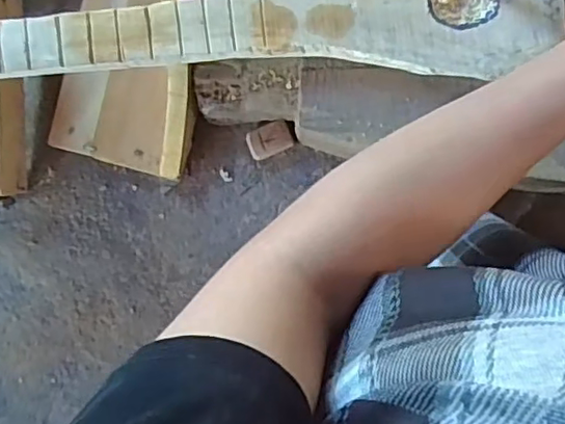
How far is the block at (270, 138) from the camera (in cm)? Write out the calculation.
Edge pixels: (247, 148), (293, 129)
Actual size ≈ 5.0 cm
Apparent size = √((293 - 247)² + (148 - 129)²) = 50 px
Focal length ≈ 620 px
Distance from the camera = focal length × actual size / apparent size = 620 × 5.0 / 50 = 62.0 cm
